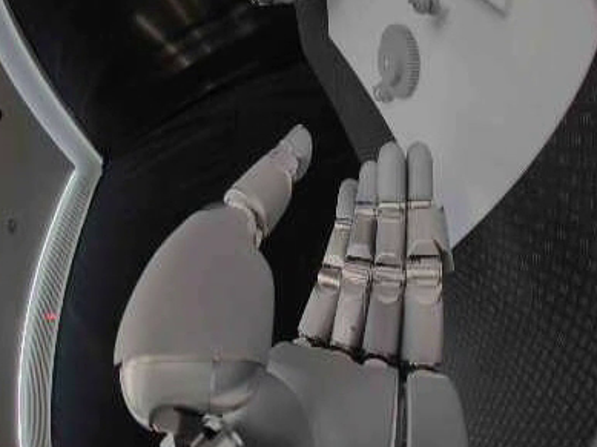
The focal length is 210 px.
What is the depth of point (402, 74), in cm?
16.1
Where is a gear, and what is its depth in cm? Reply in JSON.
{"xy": [401, 57], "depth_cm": 15.2}
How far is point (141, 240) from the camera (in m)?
1.117
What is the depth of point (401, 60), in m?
0.154
